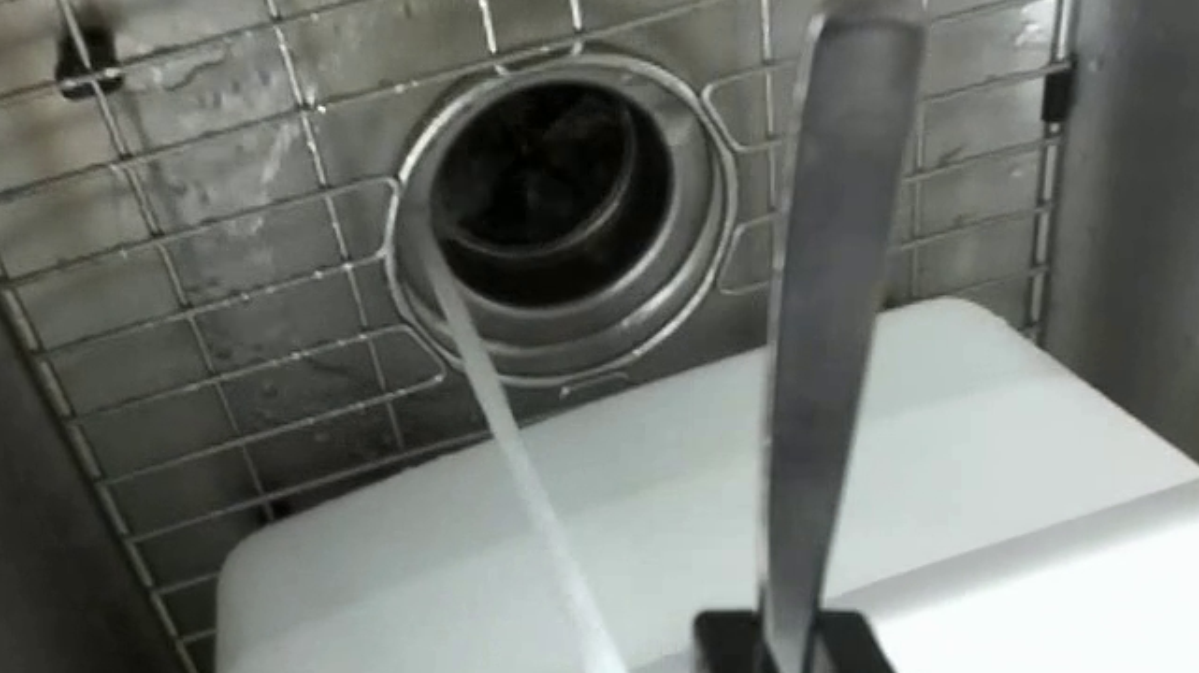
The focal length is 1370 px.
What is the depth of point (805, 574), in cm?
16.2
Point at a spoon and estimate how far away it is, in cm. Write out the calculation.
Location: (833, 292)
Endpoints: (773, 337), (869, 352)
Size in the image = sqrt((869 - 773)^2 + (352 - 337)^2) = 97 px
Physical size: about 1.1 cm
Distance = focal length * physical size / size in the image = 1370 * 1.1 / 97 = 15.5 cm
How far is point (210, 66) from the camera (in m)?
0.399
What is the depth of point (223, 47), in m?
0.397
